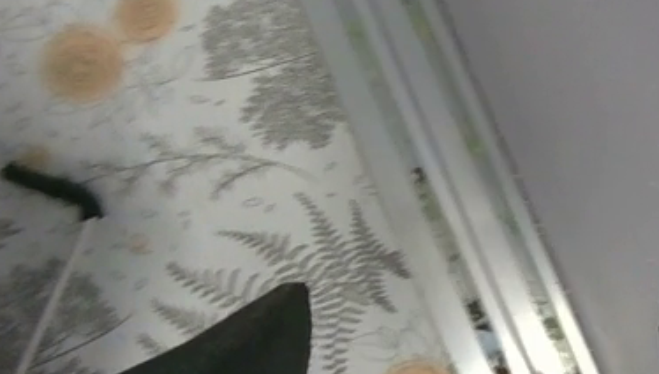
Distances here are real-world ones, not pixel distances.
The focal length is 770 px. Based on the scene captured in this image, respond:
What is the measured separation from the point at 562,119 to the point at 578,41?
0.053m

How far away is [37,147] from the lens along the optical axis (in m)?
0.412

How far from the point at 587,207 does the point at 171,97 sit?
0.215m

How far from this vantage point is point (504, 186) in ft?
1.374

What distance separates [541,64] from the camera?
0.348m

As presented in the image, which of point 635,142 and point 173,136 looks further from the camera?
point 173,136

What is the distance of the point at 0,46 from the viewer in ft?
1.373

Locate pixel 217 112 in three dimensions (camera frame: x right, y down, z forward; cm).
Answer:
(-5.4, -3.8, 40.7)

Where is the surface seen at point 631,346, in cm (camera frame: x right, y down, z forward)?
(15.2, 8.1, 36.5)

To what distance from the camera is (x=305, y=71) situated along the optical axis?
1.327 feet

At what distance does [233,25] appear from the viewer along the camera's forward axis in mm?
410

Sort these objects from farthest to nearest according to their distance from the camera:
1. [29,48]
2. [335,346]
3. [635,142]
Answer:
1. [29,48]
2. [335,346]
3. [635,142]

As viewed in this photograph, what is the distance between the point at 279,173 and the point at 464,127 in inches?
4.11

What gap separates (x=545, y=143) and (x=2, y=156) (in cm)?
26.8

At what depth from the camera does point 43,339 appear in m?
0.404

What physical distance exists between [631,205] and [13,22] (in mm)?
315

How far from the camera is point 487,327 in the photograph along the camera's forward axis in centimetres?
40.2

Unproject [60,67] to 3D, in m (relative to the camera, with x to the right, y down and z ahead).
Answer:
(-0.130, -0.059, 0.415)

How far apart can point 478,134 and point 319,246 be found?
108mm

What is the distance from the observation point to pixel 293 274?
39.6 cm

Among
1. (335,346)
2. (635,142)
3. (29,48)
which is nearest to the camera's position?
(635,142)

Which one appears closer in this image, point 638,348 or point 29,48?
point 638,348
